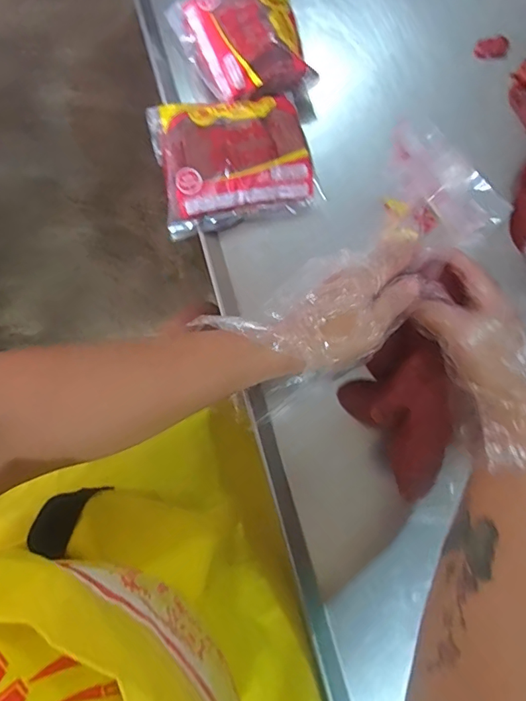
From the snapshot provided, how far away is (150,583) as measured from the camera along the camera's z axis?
353mm

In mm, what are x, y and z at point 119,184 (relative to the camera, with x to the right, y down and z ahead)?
(-394, -456, 1319)

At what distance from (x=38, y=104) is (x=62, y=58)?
0.496 feet

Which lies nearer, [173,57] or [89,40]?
[173,57]

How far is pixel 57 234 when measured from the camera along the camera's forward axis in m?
1.35

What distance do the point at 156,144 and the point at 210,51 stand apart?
12.0cm

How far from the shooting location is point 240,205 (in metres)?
0.44

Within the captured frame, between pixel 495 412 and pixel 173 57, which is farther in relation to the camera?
pixel 173 57

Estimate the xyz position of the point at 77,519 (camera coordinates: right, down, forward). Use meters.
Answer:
(-0.144, 0.131, 0.373)

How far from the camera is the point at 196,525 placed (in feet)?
1.35

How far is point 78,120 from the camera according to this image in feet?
4.52

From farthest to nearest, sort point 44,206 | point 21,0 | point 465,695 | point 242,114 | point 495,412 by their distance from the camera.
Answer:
point 21,0 → point 44,206 → point 242,114 → point 495,412 → point 465,695

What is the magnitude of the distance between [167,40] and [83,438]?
43.0cm

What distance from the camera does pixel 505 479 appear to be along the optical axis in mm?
294

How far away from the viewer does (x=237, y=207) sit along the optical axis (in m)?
0.44

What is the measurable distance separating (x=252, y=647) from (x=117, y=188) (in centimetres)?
122.5

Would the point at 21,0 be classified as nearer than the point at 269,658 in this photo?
No

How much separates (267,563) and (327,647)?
0.11 metres

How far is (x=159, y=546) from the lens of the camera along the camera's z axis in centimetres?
38.6

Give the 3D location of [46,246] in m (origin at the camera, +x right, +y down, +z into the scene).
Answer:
(-0.610, -0.294, 1.354)

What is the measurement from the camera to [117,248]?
4.399ft

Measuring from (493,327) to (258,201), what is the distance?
23.1 centimetres

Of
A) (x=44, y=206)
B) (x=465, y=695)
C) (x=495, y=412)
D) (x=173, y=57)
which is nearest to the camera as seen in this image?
(x=465, y=695)
